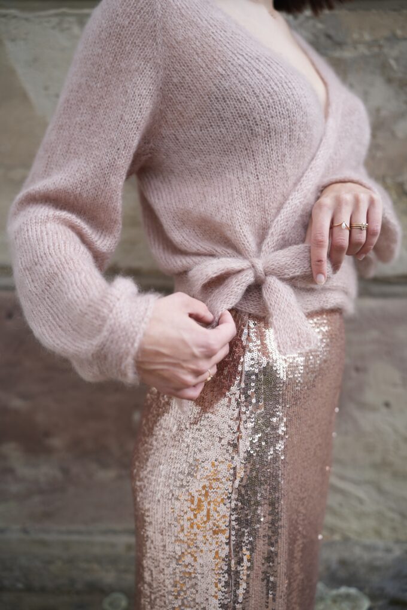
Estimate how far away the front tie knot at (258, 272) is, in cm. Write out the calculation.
Opposite edges: (255, 257), (261, 284)
Physical size ≈ 3.2 cm
Apparent size = √((261 − 255)² + (284 − 257)²) = 28 px
Focal length ≈ 630 px
Distance = focal length × physical size ÷ apparent size = 630 × 3.2 ÷ 28 = 72.0 cm
